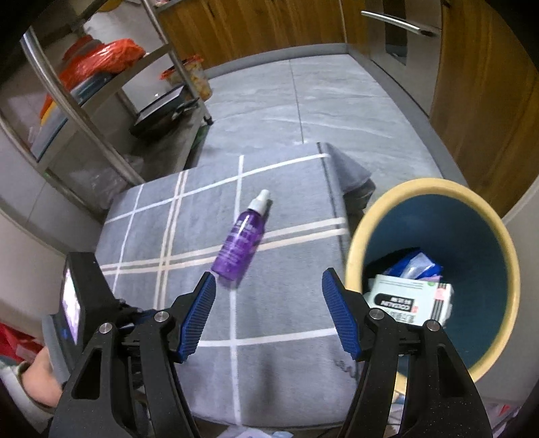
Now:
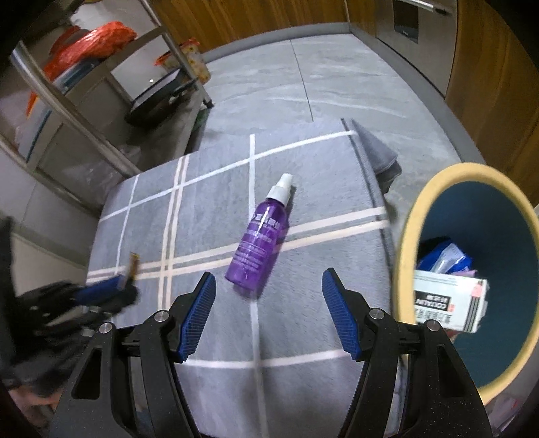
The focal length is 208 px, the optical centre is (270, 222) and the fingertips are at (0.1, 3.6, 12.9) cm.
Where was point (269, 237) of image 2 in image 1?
[247, 239]
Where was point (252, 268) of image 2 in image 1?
[232, 262]
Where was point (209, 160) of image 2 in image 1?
[204, 176]
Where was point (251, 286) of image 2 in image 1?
[231, 277]
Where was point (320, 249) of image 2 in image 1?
[288, 250]
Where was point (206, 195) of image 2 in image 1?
[200, 205]
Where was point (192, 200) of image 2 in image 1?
[188, 209]
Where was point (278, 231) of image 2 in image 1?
[255, 235]
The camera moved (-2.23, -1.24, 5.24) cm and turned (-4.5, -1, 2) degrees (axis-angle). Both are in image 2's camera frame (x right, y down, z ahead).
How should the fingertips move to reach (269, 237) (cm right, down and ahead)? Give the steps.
Match in image 1: (247, 239)
Lens distortion: small
Without the rotation = (247, 239) rotated by (4.5, 1, -2) degrees = (251, 223)
Parallax in x = 251 - 269 = -18 px
Pixels from centre = 251 - 270 = -19 px
Depth = (focal length * move right - pixels from centre * move ahead) / parallax = (208 * (-2.23) - (-19) * 5.24) / (-18) = (-463.84 - (-99.56)) / (-18) = -364.28 / (-18) = 20.2 cm
Right of the camera = (x - centre x) * depth / focal length = (269 - 270) * 20.2 / 208 = -0.1 cm
Down from the camera = (y - centre y) * depth / focal length = (237 - 222) * 20.2 / 208 = 1.5 cm
Offset = (right, down, depth) - fingertips = (-0.1, 1.5, 20.2) - (0.1, 3.6, 12.9) = (-0.2, -2.1, 7.3) cm
If I closed now, would that point be between the fingertips? no
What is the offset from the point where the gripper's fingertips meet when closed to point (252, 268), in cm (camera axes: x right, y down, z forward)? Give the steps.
Match in image 1: (232, 262)
Lens distortion: small
Without the rotation = (232, 262) rotated by (4.5, 1, -2) degrees = (237, 246)
Parallax in y = 246 - 268 = -22 px
Pixels from centre = 246 - 222 = 24 px
Depth = (focal length * move down - pixels from centre * move ahead) / parallax = (208 * (-1.24) - 24 * 5.24) / (-22) = (-257.92 - 125.76) / (-22) = -383.68 / (-22) = 17.4 cm
Right of the camera = (x - centre x) * depth / focal length = (252 - 270) * 17.4 / 208 = -1.5 cm
Down from the camera = (y - centre y) * depth / focal length = (268 - 222) * 17.4 / 208 = 3.8 cm
Offset = (right, down, depth) - fingertips = (-1.5, 3.8, 17.4) - (0.1, 3.6, 12.9) = (-1.6, 0.2, 4.5) cm
If I closed now, would that point be between the fingertips? no
